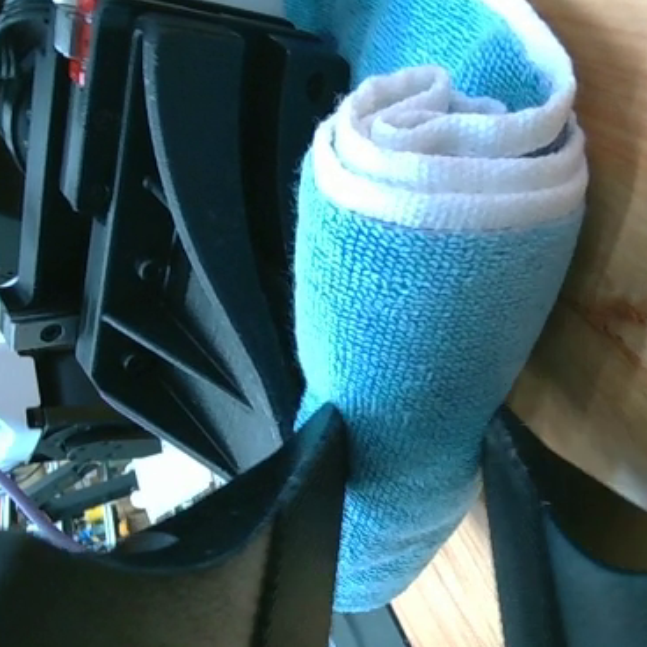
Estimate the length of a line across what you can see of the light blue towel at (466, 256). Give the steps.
Real size ~ 4.7 cm
Edges: (295, 262), (569, 254)
Apparent size = sqrt((569 - 295)**2 + (262 - 254)**2) = 274 px
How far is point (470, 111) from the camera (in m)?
0.114
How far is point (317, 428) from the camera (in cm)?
12.4
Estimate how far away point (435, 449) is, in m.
0.131
